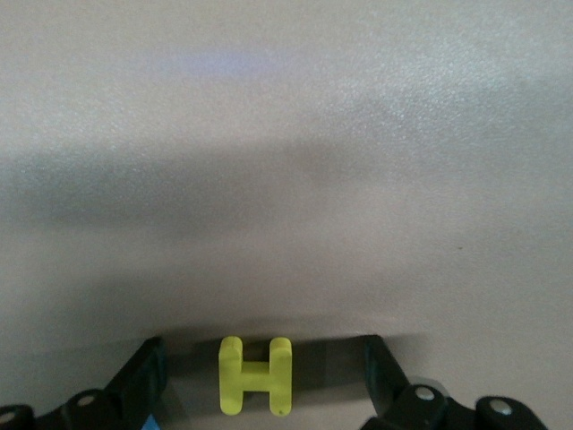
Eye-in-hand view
### Let me know the depth of the spot at pixel x=216, y=198. (in centimetres)
13.1 cm

### How far away from the viewer does the spot at pixel x=195, y=193 sit, in centimetres?
13.1 cm

### how far is it the spot at pixel x=144, y=215 to the spot at pixel x=537, y=261
(in centimetres)
15.4 cm

### Measure the straight-line distance from the spot at pixel x=241, y=414 to the spot at pixel x=195, y=193. (in centimetres)
9.9 cm

### From this vantage point, how far off is the spot at pixel x=144, y=215, in centimetres?
13.3 cm

